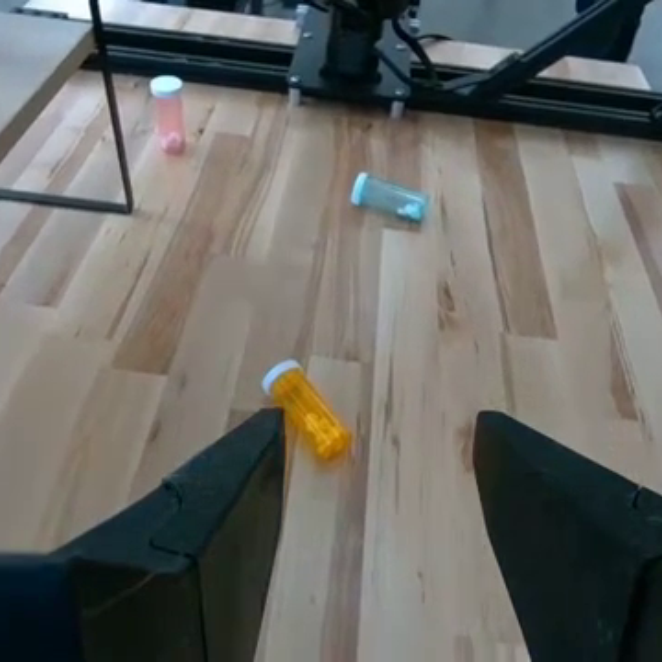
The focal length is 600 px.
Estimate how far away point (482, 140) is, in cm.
59.1
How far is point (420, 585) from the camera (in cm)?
30.5
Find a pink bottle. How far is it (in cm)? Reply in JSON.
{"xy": [168, 83], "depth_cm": 49.8}
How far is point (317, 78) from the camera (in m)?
0.598
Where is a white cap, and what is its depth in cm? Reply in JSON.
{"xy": [289, 365], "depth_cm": 36.0}
